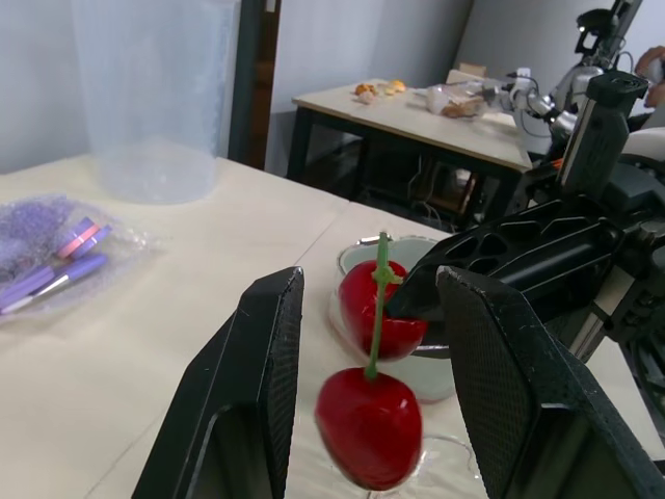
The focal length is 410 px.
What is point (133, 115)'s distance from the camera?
50.1cm

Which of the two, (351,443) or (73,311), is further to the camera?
(73,311)

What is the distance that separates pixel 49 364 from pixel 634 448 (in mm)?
351

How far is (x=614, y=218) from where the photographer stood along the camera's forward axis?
0.394 feet

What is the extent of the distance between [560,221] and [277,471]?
10.5 cm

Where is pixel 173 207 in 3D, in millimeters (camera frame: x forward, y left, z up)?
(561, 221, 58)

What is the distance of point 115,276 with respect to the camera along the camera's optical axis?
39.5 centimetres

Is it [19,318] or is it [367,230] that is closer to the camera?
[19,318]

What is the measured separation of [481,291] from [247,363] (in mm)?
44

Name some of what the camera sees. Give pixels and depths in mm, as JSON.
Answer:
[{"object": "stem", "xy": [378, 324], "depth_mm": 103}]

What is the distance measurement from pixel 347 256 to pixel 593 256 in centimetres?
26.5

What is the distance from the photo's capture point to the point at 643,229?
4.59 inches

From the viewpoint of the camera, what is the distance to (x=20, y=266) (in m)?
0.346

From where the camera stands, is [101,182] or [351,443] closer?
[351,443]

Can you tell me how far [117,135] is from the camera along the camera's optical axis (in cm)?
50.6

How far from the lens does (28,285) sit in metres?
0.341

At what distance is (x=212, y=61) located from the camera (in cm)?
54.2

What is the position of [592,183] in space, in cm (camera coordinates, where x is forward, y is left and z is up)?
(12.5, -7.9, 2.0)
